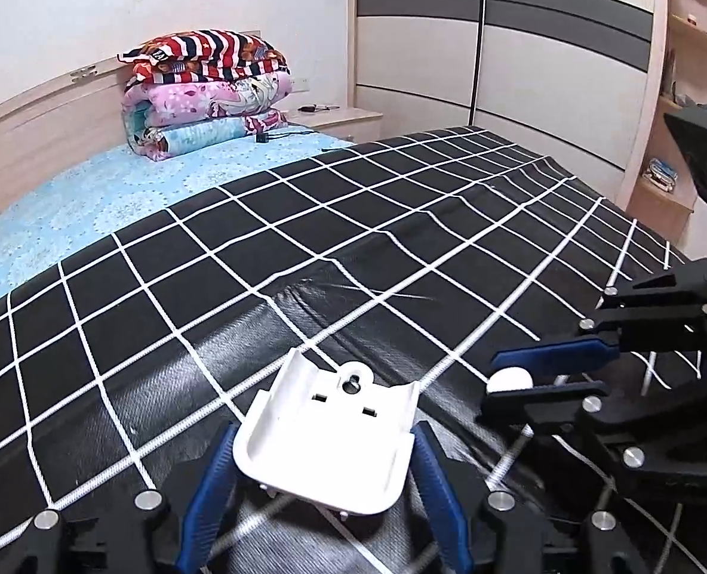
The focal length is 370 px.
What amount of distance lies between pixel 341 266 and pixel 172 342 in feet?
0.346

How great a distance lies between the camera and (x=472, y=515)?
2.76 inches

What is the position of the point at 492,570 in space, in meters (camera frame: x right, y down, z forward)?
(0.030, 0.055, 0.053)

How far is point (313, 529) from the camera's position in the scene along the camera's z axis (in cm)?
10.6

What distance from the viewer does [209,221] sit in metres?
0.251

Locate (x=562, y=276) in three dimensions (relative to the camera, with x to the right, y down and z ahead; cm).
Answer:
(15.0, -1.2, 23.4)

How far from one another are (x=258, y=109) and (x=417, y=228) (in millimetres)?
1380

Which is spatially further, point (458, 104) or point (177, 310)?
point (458, 104)

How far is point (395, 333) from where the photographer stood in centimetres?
18.1

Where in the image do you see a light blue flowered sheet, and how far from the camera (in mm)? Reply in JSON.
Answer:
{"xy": [75, 216], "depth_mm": 861}

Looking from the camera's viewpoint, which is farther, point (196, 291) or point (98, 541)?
point (196, 291)

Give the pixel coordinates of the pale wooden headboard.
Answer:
(15, 132)

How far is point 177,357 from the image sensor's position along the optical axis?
15.8 centimetres

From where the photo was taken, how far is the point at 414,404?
0.427 feet

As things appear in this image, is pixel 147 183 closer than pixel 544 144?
Yes

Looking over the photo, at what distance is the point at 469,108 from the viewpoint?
5.491 feet

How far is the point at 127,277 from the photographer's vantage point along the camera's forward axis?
20.1 centimetres

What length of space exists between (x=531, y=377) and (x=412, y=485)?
75 mm

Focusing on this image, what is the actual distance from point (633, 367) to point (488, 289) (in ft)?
0.354
